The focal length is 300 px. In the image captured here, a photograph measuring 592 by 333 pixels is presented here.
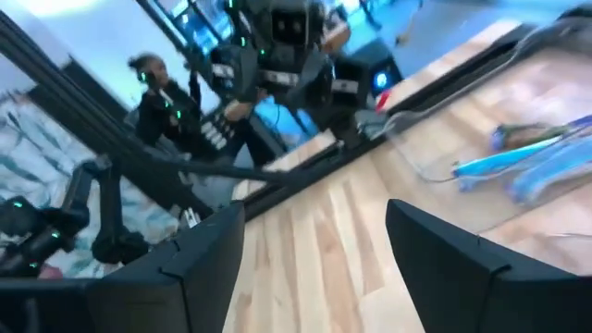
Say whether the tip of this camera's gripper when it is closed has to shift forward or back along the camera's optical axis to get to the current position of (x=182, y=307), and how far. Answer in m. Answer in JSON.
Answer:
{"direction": "back", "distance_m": 0.049}

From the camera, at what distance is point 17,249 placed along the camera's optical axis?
502mm

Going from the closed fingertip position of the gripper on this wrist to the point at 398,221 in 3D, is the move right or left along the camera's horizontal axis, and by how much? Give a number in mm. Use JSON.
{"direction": "right", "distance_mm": 23}

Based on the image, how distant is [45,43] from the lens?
2.710 meters

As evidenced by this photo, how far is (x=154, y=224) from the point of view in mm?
3043

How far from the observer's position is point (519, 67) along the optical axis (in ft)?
1.679

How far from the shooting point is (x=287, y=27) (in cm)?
33.5

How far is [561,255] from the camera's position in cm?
29.0

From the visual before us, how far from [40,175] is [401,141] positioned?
112.84 inches

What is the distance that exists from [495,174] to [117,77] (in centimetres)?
354.0

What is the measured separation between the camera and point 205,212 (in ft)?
2.163

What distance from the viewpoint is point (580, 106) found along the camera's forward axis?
39.1cm

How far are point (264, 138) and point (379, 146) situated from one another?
1272mm

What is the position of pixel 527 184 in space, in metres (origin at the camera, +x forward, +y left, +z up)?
(0.339, -0.265, -0.022)

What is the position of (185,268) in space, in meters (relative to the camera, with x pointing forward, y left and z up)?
(0.062, 0.022, -0.021)

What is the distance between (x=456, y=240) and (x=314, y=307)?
0.386 m

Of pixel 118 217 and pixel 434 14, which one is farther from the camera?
pixel 434 14

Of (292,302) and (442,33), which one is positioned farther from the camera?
(442,33)

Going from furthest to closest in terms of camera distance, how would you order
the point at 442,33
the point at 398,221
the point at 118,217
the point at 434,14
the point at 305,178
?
the point at 434,14 → the point at 442,33 → the point at 118,217 → the point at 305,178 → the point at 398,221

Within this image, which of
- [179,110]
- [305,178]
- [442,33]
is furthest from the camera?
[442,33]

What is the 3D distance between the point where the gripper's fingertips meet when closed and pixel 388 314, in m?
0.301

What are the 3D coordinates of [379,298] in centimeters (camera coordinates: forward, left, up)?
(36.8, -10.5, -16.3)

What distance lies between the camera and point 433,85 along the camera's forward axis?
1.960 ft

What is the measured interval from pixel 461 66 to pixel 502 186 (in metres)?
0.315

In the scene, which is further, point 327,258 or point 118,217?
point 118,217

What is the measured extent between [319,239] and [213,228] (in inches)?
17.40

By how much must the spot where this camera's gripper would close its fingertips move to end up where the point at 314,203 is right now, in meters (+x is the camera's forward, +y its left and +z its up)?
(0.475, -0.030, -0.056)
